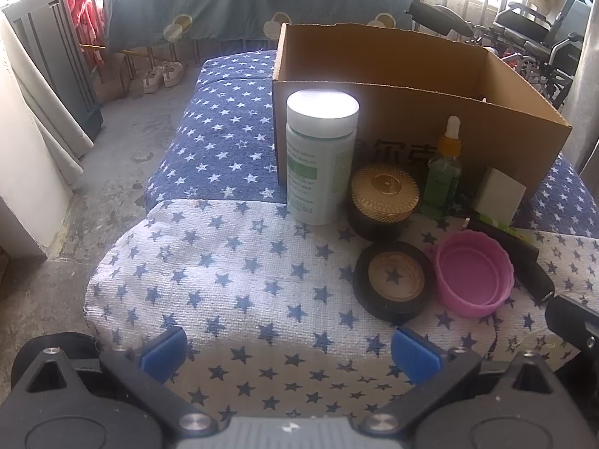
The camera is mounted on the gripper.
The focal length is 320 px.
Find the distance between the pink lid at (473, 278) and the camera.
233mm
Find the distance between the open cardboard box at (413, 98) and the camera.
217mm
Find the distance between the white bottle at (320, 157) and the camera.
214mm
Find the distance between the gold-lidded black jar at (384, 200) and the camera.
236mm
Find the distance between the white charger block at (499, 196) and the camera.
253mm
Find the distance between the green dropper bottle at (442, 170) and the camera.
244mm
